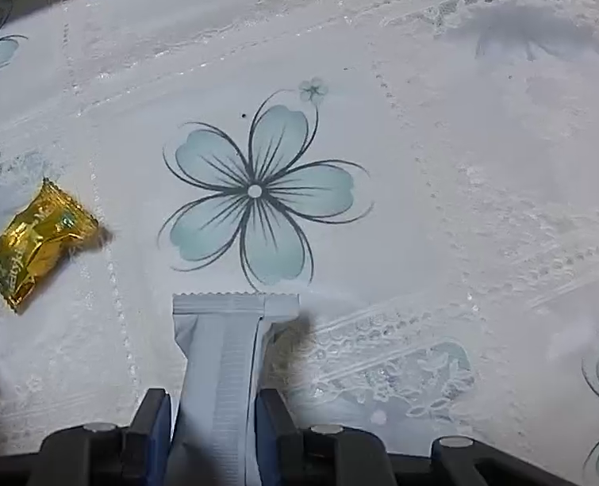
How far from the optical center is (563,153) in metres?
0.22

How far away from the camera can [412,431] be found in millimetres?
197

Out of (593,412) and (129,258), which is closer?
(593,412)

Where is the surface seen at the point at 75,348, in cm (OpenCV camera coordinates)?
(-8.6, 4.1, 21.6)

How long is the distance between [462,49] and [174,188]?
137mm

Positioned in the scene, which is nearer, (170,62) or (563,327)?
(563,327)

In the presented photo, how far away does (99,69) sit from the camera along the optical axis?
258 millimetres

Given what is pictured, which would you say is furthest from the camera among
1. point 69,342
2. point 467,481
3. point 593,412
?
point 69,342

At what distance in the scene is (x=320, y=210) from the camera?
0.23 m

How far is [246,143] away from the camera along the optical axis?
0.779 ft

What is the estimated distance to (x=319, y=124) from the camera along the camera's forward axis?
0.778 feet

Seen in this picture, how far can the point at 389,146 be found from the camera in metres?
0.23

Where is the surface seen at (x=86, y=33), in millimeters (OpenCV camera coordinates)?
(-102, -105, 266)

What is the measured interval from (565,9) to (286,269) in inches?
7.07

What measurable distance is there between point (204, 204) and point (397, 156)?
7.8cm

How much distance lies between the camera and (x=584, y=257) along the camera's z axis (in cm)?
20.9

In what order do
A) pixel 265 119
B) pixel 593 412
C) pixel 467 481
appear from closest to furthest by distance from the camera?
pixel 467 481 < pixel 593 412 < pixel 265 119

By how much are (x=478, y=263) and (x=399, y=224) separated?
0.03m

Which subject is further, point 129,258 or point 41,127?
point 41,127

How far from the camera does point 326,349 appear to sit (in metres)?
0.21

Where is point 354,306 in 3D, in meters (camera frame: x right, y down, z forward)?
(0.020, 0.023, 0.212)

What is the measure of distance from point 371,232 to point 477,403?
7.3 cm

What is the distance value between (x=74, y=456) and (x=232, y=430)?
2.31 inches
